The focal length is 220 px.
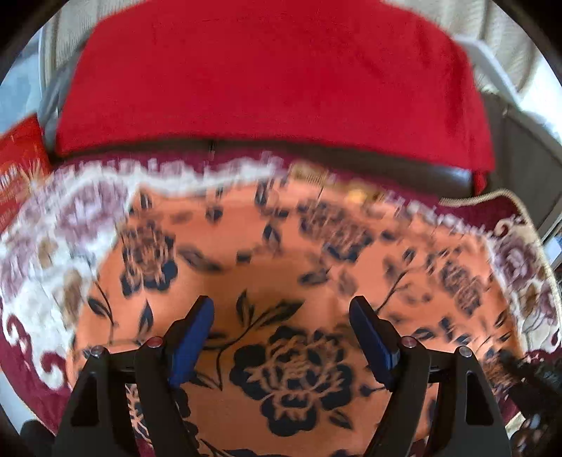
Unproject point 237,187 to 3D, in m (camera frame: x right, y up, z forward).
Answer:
(-0.044, 0.056, 0.217)

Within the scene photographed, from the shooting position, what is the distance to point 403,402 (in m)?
0.044

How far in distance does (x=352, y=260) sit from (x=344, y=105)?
12.21 inches

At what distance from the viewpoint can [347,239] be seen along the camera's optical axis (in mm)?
183

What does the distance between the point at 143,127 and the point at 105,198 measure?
189 millimetres

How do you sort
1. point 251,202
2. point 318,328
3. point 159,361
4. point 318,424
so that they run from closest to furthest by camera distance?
point 159,361
point 318,424
point 318,328
point 251,202

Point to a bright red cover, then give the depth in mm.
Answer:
[274, 81], 312 mm

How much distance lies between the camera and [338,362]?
0.118m

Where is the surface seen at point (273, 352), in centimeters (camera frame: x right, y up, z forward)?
(-0.4, -6.7, 11.9)

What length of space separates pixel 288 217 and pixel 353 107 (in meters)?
0.291

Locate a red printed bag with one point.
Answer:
(18, 169)

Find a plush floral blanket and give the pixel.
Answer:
[42, 253]

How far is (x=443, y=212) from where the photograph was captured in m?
0.309

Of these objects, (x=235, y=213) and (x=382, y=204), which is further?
(x=382, y=204)

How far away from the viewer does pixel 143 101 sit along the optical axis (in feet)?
0.991

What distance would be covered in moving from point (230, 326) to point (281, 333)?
0.107ft

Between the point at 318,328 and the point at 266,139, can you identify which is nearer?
the point at 318,328

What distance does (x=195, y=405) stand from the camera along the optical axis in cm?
9.4

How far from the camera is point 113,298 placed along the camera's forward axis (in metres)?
0.131

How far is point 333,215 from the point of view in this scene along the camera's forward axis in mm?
200
